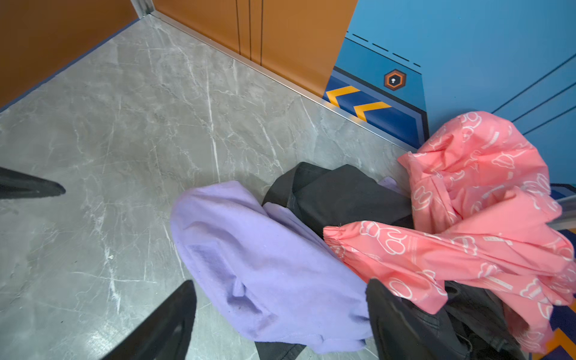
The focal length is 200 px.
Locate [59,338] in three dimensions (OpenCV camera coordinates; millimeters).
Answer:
(-330, 230, 300)

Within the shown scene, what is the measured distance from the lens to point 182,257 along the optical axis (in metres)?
0.332

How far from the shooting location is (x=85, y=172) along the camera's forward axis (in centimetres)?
39.9

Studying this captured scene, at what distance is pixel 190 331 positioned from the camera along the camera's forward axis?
0.088 meters

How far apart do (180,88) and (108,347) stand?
0.486 m

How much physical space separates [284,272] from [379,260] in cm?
12.7

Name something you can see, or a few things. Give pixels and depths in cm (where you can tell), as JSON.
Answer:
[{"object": "blue wall band", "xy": [396, 121]}, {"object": "hexagon badge", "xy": [394, 79], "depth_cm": 44.1}]

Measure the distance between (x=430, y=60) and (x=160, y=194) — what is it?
22.61 inches

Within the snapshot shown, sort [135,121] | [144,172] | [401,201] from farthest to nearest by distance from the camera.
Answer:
1. [135,121]
2. [144,172]
3. [401,201]

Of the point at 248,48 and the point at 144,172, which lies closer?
the point at 144,172

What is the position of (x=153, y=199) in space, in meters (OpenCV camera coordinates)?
(-0.250, 0.045, 0.393)

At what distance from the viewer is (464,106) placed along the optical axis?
16.17 inches

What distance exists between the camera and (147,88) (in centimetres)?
49.3

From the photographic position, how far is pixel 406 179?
471 mm

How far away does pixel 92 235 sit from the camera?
1.175ft

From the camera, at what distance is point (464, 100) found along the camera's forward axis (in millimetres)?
402

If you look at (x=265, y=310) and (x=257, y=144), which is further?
(x=257, y=144)

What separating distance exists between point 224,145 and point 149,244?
0.751ft
